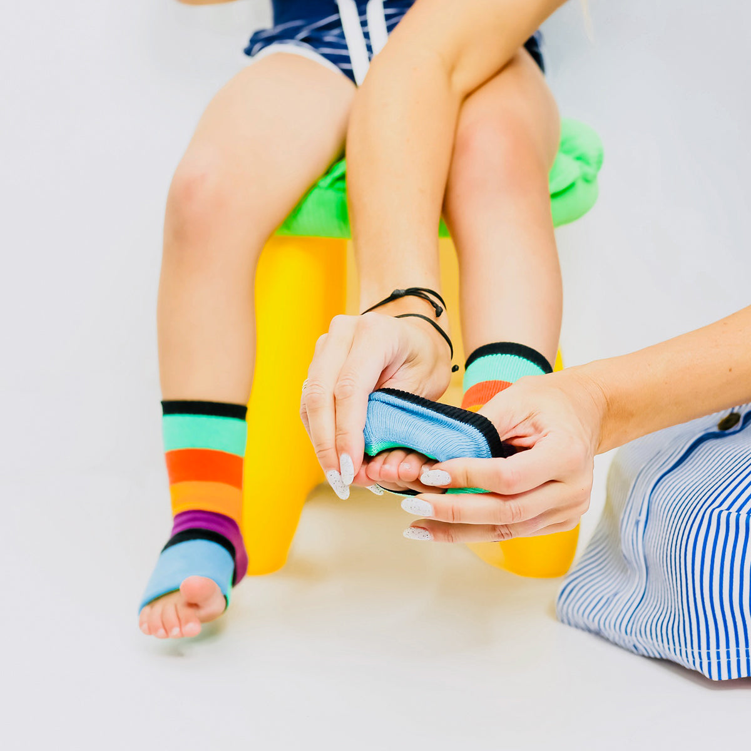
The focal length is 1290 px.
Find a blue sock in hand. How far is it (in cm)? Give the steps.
Location: (428, 429)
Opposite edges: (368, 413), (512, 450)
Size in the image = √((512 − 368)² + (450 − 413)²) = 149 px
Actual size ≈ 9.5 cm
Depth = focal length × actual size / size in the image = 1290 × 9.5 / 149 = 82.2 cm
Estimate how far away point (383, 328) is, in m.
0.862
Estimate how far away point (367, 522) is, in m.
1.299
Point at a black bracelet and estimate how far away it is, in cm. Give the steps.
Location: (412, 293)
Opposite edges: (363, 311), (442, 298)
Size in the image = √((442 − 363)² + (311 − 298)²) = 80 px
Actual size ≈ 5.9 cm
Depth = focal length × actual size / size in the image = 1290 × 5.9 / 80 = 95.1 cm
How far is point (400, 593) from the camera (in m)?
1.128
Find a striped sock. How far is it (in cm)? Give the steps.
Location: (202, 495)
Opposite edges: (198, 575), (208, 402)
Size in the image = √((208 − 198)² + (575 − 402)²) = 173 px
Actual size ≈ 14.3 cm
Depth = focal length × actual size / size in the image = 1290 × 14.3 / 173 = 106.6 cm
